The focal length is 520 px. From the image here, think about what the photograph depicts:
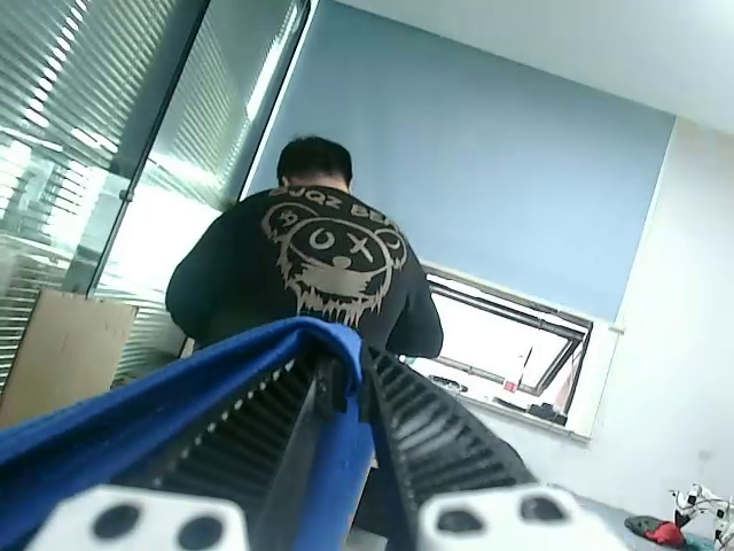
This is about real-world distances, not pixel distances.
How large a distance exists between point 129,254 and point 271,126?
1.18 m

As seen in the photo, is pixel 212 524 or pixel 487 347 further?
pixel 487 347

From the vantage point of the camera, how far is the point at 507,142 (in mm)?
3123

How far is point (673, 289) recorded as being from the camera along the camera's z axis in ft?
10.31

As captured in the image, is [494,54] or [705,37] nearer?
[705,37]

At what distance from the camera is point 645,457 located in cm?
312.8

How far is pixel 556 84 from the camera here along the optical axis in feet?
10.24

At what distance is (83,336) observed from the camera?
2.38 meters

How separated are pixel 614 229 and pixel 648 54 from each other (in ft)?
3.15

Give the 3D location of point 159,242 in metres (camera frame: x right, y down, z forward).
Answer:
(-1.174, -0.178, 2.784)

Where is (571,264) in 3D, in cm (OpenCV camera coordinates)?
(115.7, -6.8, 310.8)

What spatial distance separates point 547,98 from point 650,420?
6.695 feet

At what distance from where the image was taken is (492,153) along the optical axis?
10.245 feet

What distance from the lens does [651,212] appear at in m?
3.15

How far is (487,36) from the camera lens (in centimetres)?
300.8

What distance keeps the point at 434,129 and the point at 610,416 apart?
204.0 cm

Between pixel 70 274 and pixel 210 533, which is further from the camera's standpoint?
pixel 70 274
